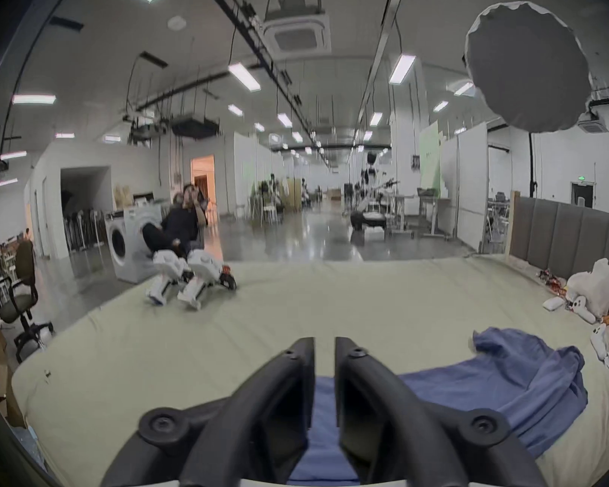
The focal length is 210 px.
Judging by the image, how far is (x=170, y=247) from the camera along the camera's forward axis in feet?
4.94

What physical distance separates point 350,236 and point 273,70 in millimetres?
4447

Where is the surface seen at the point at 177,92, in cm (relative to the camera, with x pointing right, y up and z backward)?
(-338.2, 386.4, -401.4)

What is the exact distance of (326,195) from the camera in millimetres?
6802

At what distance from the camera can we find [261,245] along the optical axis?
3595 mm

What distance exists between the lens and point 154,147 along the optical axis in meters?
5.73

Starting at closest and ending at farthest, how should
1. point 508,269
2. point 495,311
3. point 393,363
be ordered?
point 393,363 < point 495,311 < point 508,269

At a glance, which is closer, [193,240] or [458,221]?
[193,240]

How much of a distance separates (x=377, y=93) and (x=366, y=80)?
1.894 ft

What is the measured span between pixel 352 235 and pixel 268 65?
4.05 meters

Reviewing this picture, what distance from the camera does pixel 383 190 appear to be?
3985 mm

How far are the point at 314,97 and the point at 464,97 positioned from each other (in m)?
5.10

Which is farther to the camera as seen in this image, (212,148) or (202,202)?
(212,148)

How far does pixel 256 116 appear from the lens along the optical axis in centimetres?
662.3

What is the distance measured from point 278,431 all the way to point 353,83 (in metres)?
7.44

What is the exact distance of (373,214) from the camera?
12.944 feet

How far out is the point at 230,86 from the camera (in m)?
5.20

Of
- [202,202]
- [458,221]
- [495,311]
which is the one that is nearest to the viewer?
[495,311]

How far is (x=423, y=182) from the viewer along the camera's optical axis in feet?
12.44

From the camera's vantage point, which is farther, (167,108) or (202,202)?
(167,108)

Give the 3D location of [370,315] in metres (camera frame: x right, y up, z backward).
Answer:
(0.185, -0.205, -0.566)

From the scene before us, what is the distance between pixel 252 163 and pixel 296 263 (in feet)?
21.46

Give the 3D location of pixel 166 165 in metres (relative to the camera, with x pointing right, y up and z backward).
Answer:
(-4.769, 2.674, -6.122)
